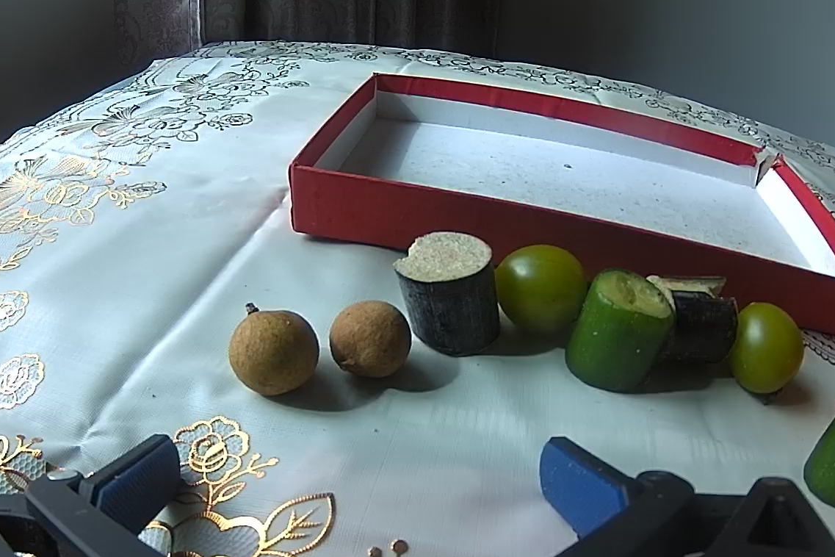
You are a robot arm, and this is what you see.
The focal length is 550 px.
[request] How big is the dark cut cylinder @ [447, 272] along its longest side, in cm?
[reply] 4.6 cm
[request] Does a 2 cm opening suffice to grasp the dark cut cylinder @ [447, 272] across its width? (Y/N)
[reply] N
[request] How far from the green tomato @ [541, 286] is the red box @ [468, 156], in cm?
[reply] 16.5 cm
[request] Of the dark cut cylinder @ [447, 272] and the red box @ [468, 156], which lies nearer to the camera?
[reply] the dark cut cylinder
